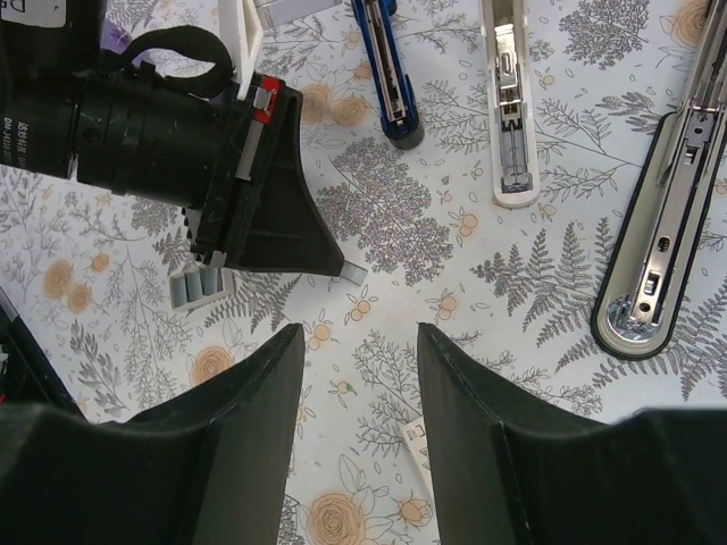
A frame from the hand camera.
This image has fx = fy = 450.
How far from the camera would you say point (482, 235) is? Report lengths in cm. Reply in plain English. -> I'd estimate 30.6 centimeters.
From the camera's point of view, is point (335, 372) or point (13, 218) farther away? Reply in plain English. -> Point (13, 218).
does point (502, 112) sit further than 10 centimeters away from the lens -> Yes.
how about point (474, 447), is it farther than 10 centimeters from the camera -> No.
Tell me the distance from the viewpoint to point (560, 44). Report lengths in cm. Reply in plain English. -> It's about 32.1 centimeters away.
